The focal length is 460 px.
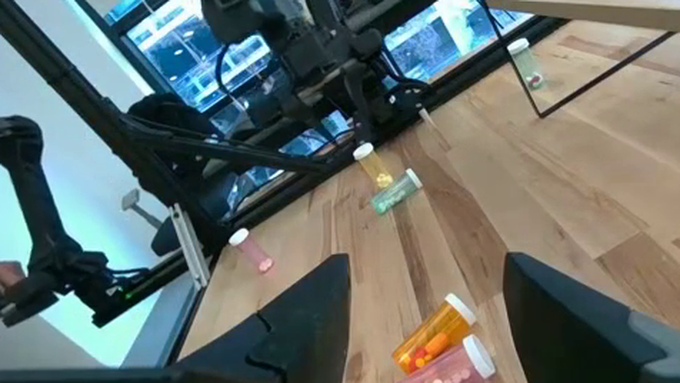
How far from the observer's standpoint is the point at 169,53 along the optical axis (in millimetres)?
3683

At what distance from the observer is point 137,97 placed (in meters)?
3.46

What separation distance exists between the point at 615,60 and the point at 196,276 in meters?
0.65

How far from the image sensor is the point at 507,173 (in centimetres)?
44.8

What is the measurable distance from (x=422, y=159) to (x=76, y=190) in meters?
2.88

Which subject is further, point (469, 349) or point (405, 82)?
point (405, 82)

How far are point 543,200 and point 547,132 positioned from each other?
11.7cm

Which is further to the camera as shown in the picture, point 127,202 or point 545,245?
point 127,202

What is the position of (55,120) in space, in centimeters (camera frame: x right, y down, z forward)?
(-174.1, -43.5, 303.4)

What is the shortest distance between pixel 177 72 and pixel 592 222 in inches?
150.20

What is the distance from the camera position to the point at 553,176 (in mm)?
397

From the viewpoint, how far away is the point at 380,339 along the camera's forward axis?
1.227 feet

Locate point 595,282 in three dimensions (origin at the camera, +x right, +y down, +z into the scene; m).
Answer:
(0.166, 0.059, 0.283)

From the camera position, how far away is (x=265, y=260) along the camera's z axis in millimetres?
628

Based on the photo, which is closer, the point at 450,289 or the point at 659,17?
the point at 659,17

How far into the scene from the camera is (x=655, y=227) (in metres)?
0.28

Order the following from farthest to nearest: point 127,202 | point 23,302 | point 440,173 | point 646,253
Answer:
point 127,202, point 23,302, point 440,173, point 646,253

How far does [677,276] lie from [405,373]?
0.618 ft

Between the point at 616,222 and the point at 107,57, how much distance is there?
3650mm

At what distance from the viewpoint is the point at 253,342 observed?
66mm

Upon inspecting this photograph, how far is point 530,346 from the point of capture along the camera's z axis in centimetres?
8.6

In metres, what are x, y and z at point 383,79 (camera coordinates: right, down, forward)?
(0.071, -0.178, 0.732)

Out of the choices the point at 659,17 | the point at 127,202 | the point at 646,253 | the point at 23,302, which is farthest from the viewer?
the point at 127,202
